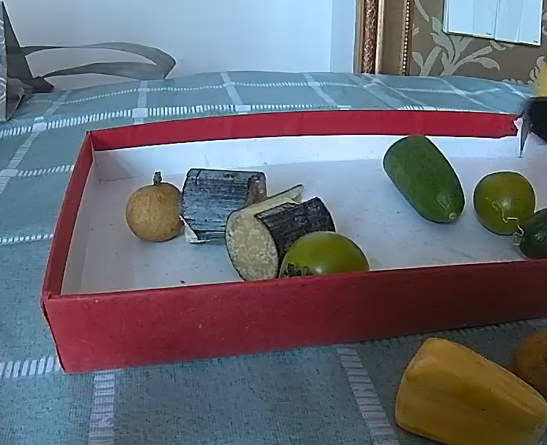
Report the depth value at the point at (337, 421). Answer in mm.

166 millimeters

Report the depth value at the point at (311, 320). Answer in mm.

190 millimeters

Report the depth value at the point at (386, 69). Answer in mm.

737 millimeters

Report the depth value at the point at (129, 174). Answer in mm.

334 millimeters

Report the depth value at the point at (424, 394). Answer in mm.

154 millimeters

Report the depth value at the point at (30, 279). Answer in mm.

238 millimeters

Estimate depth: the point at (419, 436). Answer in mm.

161 millimeters

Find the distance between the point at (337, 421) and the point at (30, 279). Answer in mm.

158 millimeters

